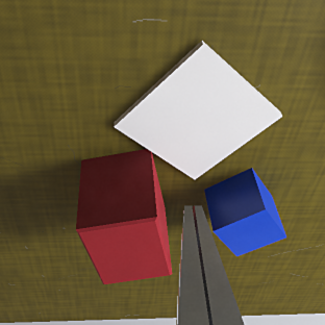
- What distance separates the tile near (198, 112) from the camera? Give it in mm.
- 217 mm.
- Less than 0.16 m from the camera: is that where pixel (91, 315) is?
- No.
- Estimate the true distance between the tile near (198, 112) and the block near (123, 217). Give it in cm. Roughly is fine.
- 7 cm.
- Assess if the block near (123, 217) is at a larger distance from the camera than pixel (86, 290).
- No.
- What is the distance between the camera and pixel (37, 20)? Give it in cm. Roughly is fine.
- 18 cm.
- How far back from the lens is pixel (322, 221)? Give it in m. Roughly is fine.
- 0.30 m.
